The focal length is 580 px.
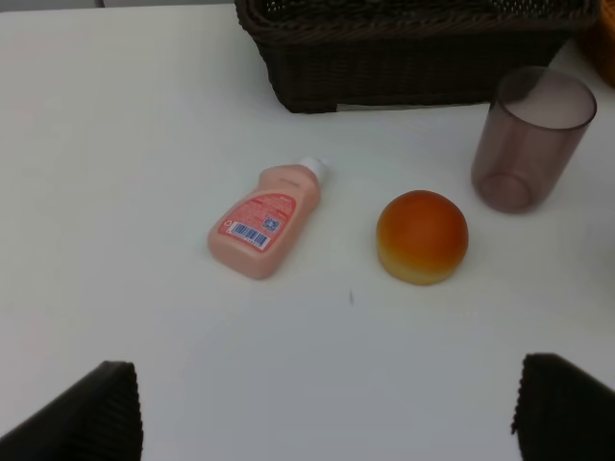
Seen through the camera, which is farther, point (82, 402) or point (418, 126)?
point (418, 126)

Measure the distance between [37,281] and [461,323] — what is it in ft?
1.015

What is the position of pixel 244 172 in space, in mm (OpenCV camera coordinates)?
(-54, -48, 511)

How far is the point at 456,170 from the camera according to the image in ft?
1.700

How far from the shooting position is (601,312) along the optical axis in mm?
426

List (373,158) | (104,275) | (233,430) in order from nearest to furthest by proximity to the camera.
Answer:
(233,430) → (104,275) → (373,158)

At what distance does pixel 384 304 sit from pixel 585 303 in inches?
5.78

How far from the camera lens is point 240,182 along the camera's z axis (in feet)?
1.650

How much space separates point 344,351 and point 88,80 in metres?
0.386

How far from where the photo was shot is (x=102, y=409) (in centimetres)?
9.9

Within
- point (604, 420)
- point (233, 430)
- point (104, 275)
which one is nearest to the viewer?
point (604, 420)

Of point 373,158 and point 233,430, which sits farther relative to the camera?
point 373,158

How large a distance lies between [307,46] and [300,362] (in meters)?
0.257

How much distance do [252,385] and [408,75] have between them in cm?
30.9

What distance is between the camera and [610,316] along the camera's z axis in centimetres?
42.4

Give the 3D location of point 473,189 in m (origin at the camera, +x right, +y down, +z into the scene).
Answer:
(0.143, -0.032, 0.503)

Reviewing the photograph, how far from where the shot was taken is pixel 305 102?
21.68 inches

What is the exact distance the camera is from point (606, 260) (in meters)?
0.457

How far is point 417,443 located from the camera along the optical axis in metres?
0.362

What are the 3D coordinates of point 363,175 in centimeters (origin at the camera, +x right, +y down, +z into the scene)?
(5.0, -4.6, 51.2)

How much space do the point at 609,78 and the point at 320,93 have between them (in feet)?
0.988

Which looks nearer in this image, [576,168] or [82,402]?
[82,402]

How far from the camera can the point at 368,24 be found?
0.474 meters
